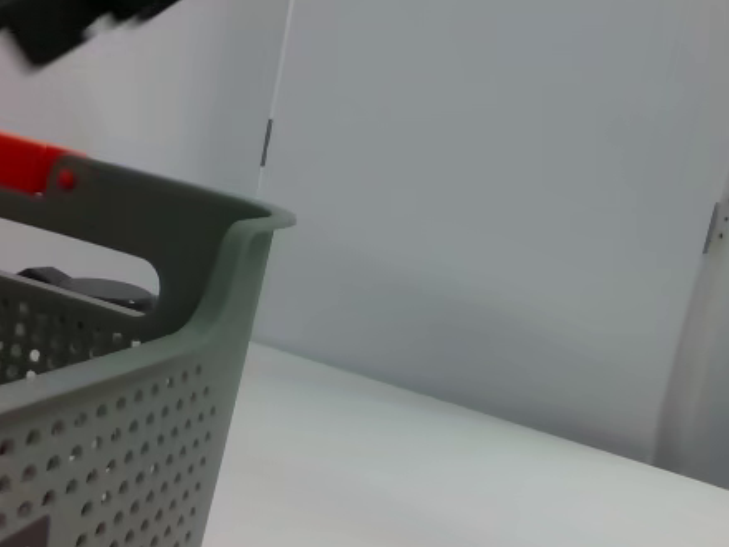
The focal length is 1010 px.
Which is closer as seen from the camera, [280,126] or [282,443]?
[282,443]

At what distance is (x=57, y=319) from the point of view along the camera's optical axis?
45.9 centimetres

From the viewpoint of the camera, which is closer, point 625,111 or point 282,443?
point 282,443

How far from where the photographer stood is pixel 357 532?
573 millimetres

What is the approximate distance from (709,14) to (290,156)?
36.5 cm

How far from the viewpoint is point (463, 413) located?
2.738ft

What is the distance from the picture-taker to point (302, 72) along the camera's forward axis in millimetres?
883

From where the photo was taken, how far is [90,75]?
26.11 inches

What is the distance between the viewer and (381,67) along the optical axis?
865mm

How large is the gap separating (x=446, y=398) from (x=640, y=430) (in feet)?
0.542

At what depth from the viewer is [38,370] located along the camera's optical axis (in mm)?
464

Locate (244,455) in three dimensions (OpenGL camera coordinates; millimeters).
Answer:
(-77, -117, -650)

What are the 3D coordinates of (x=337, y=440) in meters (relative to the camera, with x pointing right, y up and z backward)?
(-0.019, -0.118, -0.712)

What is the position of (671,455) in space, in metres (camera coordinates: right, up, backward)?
(0.264, -0.156, -0.868)

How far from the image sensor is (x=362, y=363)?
90.0 cm

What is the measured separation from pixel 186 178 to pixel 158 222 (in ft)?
1.243

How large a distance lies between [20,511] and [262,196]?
0.651m

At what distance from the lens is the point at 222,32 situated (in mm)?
810

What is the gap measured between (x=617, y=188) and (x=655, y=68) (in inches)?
3.90

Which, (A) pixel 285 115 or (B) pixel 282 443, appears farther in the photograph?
(A) pixel 285 115

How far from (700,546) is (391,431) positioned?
0.742 feet
